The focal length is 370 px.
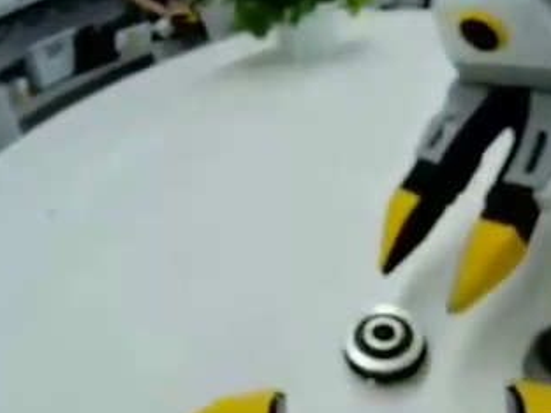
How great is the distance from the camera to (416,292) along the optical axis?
216mm

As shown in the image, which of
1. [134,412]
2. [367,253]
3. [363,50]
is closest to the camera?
[134,412]

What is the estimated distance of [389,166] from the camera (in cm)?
34.8

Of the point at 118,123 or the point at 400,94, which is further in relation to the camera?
the point at 118,123

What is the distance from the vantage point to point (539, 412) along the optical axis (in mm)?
70

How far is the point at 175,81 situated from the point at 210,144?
0.46m

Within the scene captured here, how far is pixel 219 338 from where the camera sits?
0.726 ft

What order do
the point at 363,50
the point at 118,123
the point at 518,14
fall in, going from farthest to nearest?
the point at 363,50
the point at 118,123
the point at 518,14

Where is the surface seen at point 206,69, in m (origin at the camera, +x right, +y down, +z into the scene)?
(-0.186, -0.333, 0.883)

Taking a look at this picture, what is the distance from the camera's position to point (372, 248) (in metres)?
0.26

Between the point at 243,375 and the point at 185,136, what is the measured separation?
0.39 m

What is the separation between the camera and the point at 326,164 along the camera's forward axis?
0.37m

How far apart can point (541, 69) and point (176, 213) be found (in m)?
0.31

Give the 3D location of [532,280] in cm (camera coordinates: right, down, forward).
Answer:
(16.4, 4.9, 19.8)

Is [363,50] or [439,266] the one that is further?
[363,50]

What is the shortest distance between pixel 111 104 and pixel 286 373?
0.81 m

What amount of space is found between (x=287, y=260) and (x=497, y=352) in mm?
153

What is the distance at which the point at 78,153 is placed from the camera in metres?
0.57

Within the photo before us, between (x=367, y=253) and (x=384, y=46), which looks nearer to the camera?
(x=367, y=253)

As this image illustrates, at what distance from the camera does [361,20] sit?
1288mm

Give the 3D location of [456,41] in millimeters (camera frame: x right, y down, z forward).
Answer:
(88, -89, 165)

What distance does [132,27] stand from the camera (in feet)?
7.02

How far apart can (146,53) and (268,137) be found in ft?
6.99
